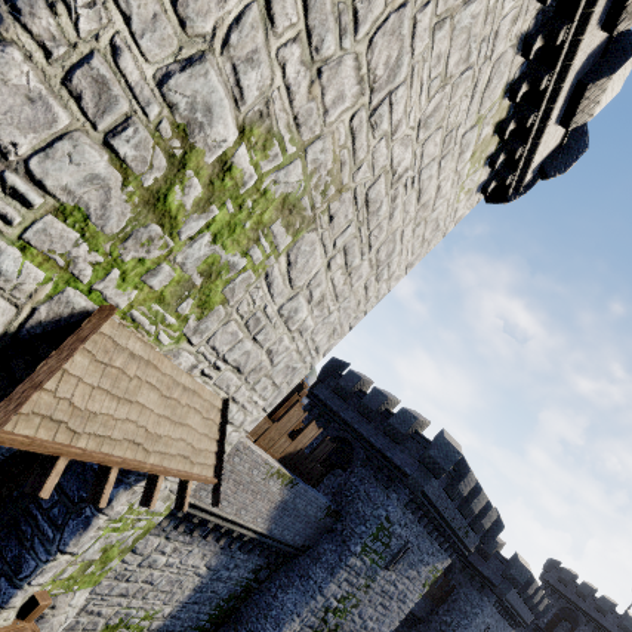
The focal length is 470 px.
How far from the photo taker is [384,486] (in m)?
24.9

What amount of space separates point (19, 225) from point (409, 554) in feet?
92.0

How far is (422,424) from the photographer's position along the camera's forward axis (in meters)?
26.1

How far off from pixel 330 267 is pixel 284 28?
453 cm

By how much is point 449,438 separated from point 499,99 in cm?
1889

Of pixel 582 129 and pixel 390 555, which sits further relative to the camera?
pixel 390 555

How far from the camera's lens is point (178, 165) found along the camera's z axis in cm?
468

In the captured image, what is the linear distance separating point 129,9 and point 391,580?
2949cm

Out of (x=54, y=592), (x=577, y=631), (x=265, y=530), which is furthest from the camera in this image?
(x=577, y=631)

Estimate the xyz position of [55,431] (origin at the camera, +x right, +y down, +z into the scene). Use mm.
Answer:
(-2588, 1158, 4752)

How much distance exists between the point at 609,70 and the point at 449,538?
26.0 meters

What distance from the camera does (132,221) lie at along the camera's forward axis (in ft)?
15.5

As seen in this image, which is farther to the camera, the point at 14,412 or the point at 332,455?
the point at 332,455

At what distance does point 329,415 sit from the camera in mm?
29683

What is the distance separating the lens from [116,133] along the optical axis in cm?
401

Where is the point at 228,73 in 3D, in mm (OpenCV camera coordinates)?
(-797, -2220, 4426)

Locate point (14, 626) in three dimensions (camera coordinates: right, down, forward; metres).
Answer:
(-5.00, 5.17, 7.85)

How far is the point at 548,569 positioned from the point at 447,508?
151 ft

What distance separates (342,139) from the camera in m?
6.39

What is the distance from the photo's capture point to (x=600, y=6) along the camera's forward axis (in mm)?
8692

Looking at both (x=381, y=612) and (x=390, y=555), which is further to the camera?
(x=381, y=612)

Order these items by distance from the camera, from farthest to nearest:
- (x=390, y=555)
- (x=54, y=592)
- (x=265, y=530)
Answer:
(x=390, y=555)
(x=265, y=530)
(x=54, y=592)

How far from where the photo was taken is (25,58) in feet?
10.5
